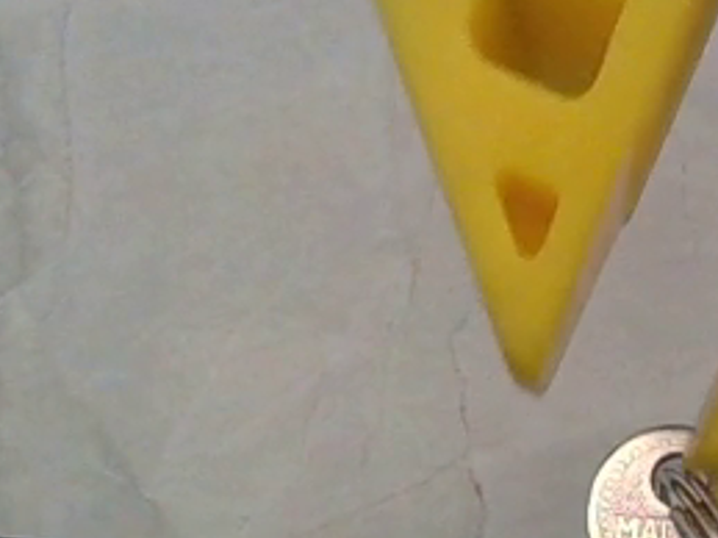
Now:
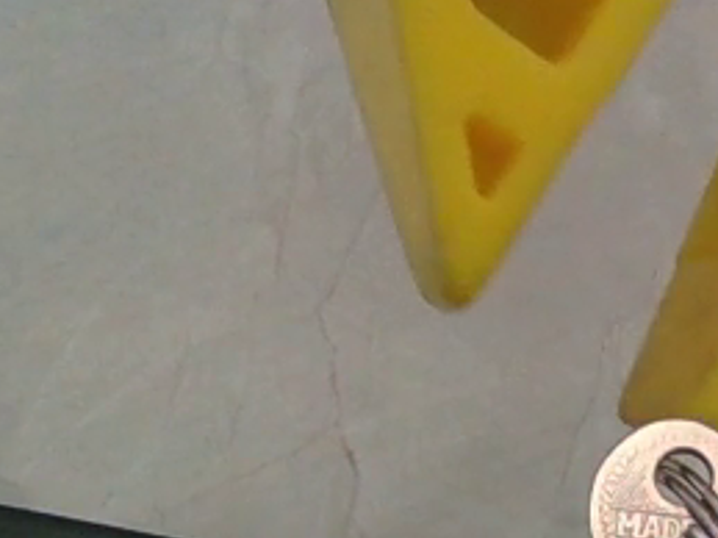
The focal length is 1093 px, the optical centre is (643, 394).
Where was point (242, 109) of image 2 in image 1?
[382, 142]
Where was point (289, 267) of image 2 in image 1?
[423, 298]
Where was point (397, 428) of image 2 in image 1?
[525, 461]
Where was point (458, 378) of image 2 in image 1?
[586, 413]
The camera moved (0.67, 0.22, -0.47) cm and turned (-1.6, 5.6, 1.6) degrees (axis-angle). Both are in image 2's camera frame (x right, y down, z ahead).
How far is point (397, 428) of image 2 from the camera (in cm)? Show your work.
Match in image 1: (525, 461)
Lens distortion: small
Corrected for the turn = (525, 461) rotated by (1.6, -5.6, -1.6) degrees = (417, 436)
Shift in x = 417 - 397 = 20 px
Pixels from centre = 417 - 643 = -226 px
Depth = (focal length · move right - pixels from centre · move ahead) / shift = (1093 · 0.67 - (-226) · (-0.47)) / 20 = (732.31 - 106.22) / 20 = 626.09 / 20 = 31.3 cm
